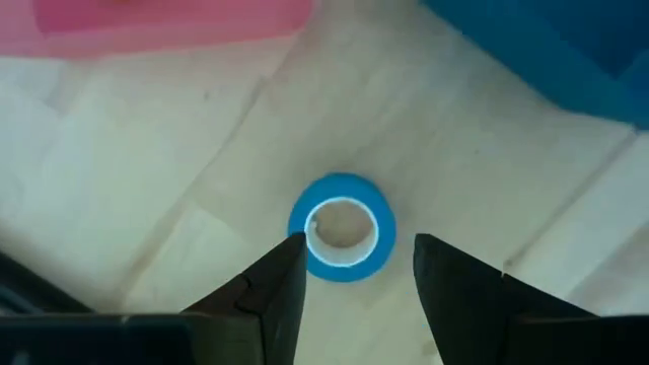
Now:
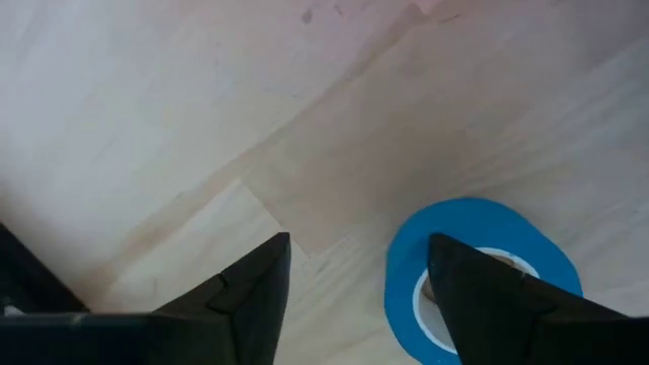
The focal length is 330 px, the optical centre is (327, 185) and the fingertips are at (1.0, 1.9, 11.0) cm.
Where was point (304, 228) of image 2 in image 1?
[241, 221]
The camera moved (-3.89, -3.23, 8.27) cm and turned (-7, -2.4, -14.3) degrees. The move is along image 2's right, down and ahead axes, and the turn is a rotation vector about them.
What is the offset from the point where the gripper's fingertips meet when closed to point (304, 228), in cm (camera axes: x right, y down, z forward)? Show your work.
Match in image 1: (241, 221)
Lens distortion: small
Corrected for the turn = (241, 221) rotated by (7, 2.4, 14.3) degrees = (254, 160)
Shift in y = 160 - 228 = -68 px
Pixels from centre = 160 - 185 = -25 px
Depth = (focal length × move down - pixels from centre × move ahead) / shift = (330 × (-3.23) - (-25) × 8.27) / (-68) = (-1065.9 - (-206.75)) / (-68) = -859.15 / (-68) = 12.6 cm
Right of the camera = (x - centre x) × depth / focal length = (304 - 327) × 12.6 / 330 = -0.9 cm
Down from the camera = (y - centre y) × depth / focal length = (228 - 185) × 12.6 / 330 = 1.6 cm
From the fingertips = (right, down, depth) - fingertips = (-0.9, 1.6, 12.6) - (1.0, 1.9, 11.0) = (-1.9, -0.3, 1.6) cm
Between the fingers? no
